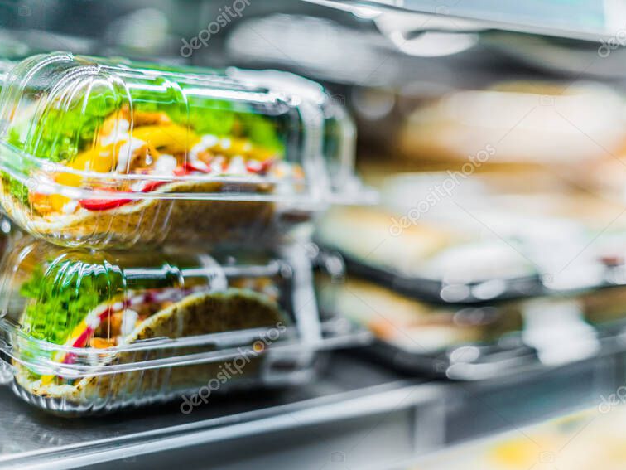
- Which one's nearer, the red pepper slice at <103, 204> or the surface at <443, 394>?
= red pepper slice at <103, 204>
- What is the depth value of the plastic container lid at <151, 154>, in metres? Number only.
= 0.48
- From where this photo was taken, how far away is the yellow pepper strip at <166, 138>, in metres? Number only.
= 0.49
- Depth reading at the pita bread at <149, 220>, in metres? Number only.
= 0.50
